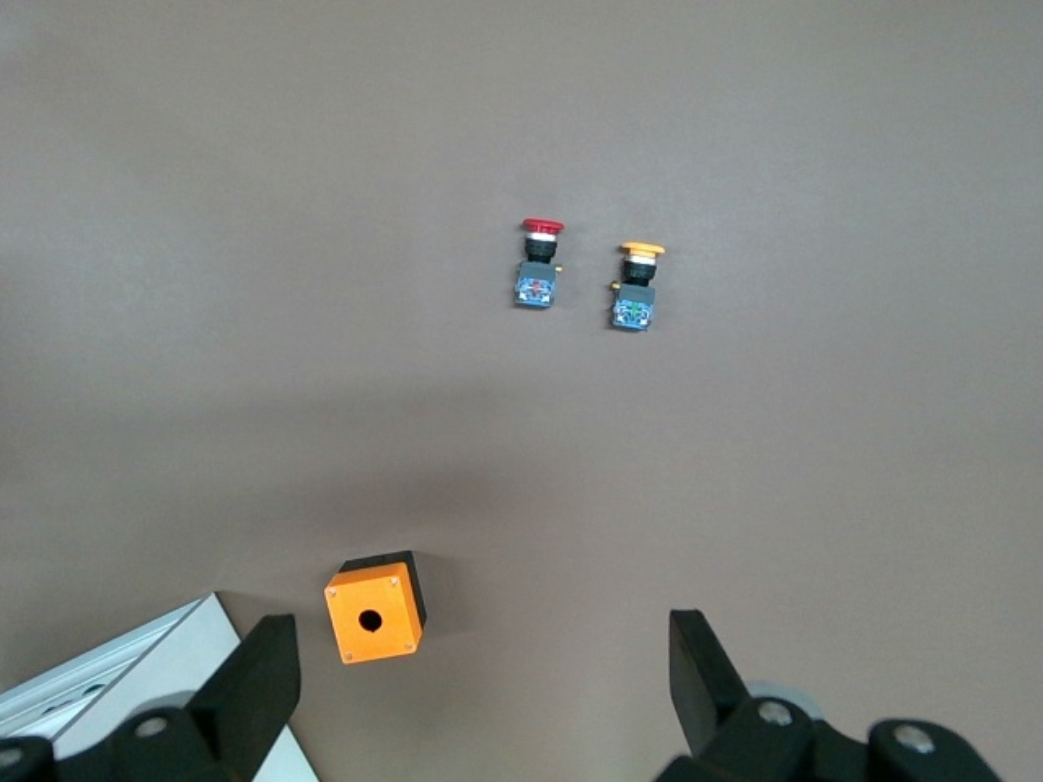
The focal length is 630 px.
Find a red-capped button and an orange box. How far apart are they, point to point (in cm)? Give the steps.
Red-capped button: at (541, 227), depth: about 56.4 cm
Orange box: at (375, 601), depth: about 58.0 cm
Gap in the image plane: about 37.4 cm
Depth gap = 58.0 - 56.4 = 1.6 cm
Total distance = sqrt(gap in the image plane^2 + depth gap^2) = sqrt(37.4^2 + 1.6^2) = 37.4 cm
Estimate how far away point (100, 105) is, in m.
0.580
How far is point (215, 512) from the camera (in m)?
0.635
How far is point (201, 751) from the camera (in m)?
0.096
